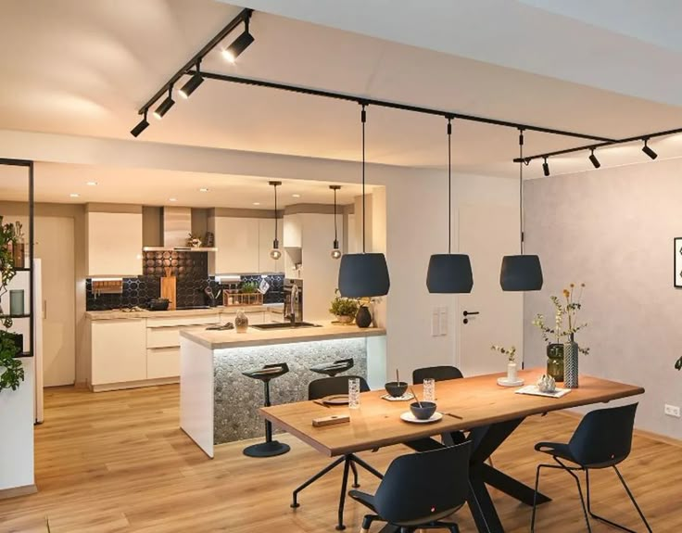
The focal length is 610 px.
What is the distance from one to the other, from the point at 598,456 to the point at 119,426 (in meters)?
4.40

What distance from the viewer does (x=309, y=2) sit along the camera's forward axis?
1839 millimetres

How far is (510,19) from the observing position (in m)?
2.06

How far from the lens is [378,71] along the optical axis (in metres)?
2.87

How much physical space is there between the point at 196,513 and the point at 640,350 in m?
4.06

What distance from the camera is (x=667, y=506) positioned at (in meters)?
4.02

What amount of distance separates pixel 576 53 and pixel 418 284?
12.2 feet

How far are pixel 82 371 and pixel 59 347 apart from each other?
412 millimetres

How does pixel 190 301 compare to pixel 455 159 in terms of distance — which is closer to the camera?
pixel 455 159

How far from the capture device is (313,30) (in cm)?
233

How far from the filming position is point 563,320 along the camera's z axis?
6172 mm

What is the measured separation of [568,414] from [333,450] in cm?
429

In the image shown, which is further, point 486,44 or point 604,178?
point 604,178

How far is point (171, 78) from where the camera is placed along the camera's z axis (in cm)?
295

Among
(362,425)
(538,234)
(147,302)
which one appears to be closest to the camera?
(362,425)

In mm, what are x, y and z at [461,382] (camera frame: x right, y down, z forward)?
(835, 800, 4238)

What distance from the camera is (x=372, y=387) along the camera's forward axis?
5.93 meters

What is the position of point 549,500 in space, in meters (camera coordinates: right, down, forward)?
(1.40, 1.57, 4.12)

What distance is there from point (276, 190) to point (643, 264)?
3679 millimetres

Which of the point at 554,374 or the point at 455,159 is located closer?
the point at 554,374

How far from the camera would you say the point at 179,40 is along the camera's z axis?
247cm

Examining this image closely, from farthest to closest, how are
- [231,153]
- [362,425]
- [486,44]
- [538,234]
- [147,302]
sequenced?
1. [147,302]
2. [538,234]
3. [231,153]
4. [362,425]
5. [486,44]

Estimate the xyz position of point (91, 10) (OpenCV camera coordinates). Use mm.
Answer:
(-873, -894, 2145)
